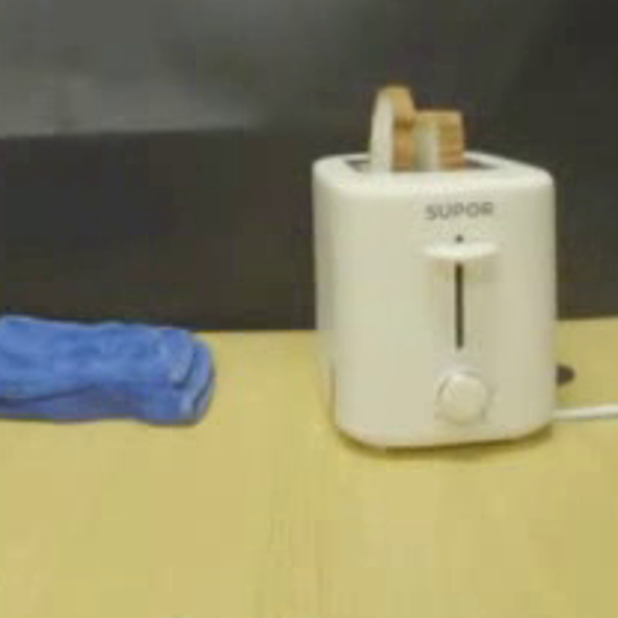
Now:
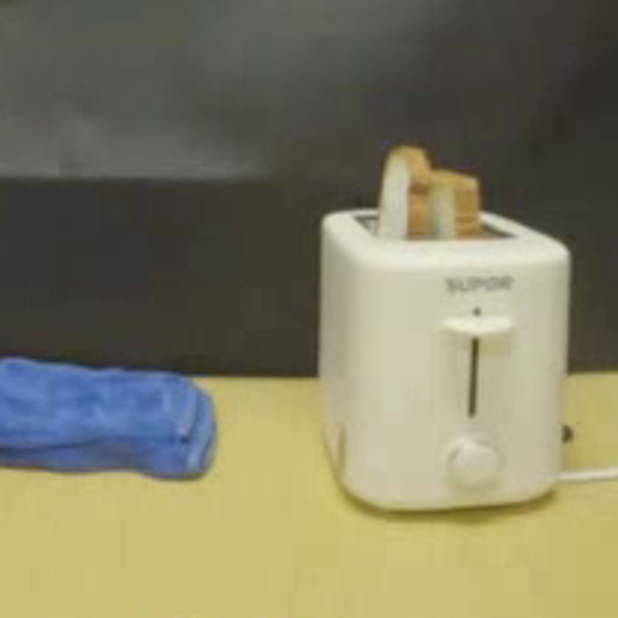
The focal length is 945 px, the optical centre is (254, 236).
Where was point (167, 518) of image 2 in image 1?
[161, 463]
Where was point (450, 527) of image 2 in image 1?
[444, 464]
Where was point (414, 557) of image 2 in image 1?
[408, 496]
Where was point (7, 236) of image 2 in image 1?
[5, 197]
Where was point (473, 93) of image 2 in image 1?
[462, 36]
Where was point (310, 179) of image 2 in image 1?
[302, 127]
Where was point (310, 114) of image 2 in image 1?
[300, 63]
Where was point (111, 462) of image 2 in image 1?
[105, 409]
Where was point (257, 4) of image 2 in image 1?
out of view
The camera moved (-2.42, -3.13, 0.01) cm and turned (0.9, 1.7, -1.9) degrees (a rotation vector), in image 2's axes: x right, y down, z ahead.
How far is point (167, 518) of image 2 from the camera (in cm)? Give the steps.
Match in image 1: (161, 463)
Lens distortion: too large to triangulate
Depth ≈ 50.7 cm
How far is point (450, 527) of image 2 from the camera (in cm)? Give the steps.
Match in image 1: (444, 464)
Lens distortion: too large to triangulate
Depth ≈ 48.9 cm
